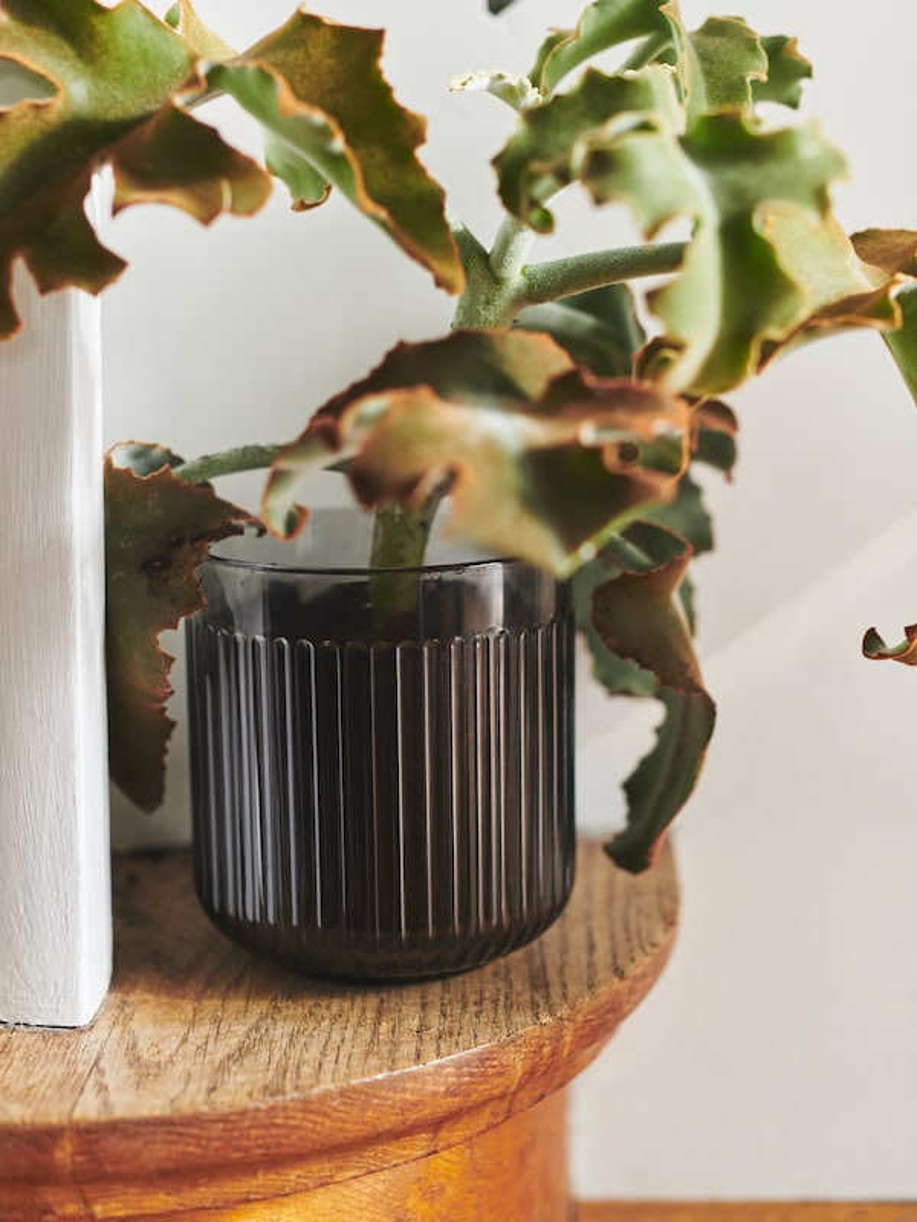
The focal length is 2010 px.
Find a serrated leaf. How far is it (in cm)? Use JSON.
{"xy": [499, 445], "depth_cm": 50.1}
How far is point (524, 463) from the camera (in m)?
0.502
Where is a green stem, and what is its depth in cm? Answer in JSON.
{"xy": [598, 271], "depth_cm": 60.8}
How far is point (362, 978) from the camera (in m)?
0.643
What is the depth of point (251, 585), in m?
0.638
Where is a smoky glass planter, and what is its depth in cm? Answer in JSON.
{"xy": [379, 755], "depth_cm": 62.1}
